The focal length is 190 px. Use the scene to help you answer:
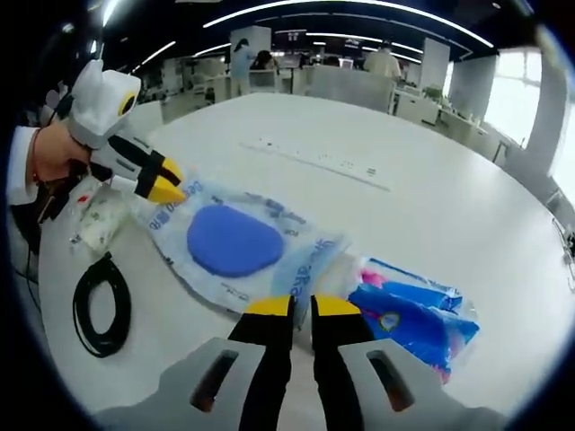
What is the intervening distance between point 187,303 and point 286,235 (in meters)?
0.118

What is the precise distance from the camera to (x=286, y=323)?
7.5 cm

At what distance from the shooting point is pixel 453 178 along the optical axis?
12.66 inches

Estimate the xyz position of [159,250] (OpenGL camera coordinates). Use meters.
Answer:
(-0.156, -0.047, -0.169)

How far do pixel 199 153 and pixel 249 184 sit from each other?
16.9cm

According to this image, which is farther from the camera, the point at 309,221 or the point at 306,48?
the point at 306,48

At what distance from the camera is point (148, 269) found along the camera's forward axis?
0.150m

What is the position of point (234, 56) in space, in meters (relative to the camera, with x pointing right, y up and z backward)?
(-1.106, 2.654, -2.351)

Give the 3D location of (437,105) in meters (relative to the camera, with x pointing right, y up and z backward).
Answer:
(2.159, 1.617, -2.029)

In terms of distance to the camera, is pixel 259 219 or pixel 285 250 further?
pixel 259 219

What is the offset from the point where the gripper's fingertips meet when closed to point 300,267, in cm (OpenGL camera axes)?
(-0.9, 0.7, -2.6)

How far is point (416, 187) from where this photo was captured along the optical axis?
0.919ft

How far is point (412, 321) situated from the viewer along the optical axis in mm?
111

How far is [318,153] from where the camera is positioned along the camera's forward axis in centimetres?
33.6

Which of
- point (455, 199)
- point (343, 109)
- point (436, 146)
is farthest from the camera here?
point (343, 109)

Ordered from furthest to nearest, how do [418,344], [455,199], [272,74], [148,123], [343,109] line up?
[272,74] → [148,123] → [343,109] → [455,199] → [418,344]

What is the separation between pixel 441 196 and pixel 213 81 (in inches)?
187.01

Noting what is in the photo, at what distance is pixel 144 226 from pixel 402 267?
1.038ft

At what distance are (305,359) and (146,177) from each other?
0.228 m

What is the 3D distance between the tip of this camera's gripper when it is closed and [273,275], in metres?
0.041

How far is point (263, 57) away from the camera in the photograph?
214.5 cm

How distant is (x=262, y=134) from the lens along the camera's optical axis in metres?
0.404

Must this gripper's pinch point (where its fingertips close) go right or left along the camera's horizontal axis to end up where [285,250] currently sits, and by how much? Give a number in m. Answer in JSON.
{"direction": "left", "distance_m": 0.023}

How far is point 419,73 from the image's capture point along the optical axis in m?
3.419

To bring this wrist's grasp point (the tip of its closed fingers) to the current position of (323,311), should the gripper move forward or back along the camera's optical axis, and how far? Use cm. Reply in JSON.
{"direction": "back", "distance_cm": 4.3}

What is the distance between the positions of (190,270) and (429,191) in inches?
14.26

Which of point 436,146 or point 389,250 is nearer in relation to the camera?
point 389,250
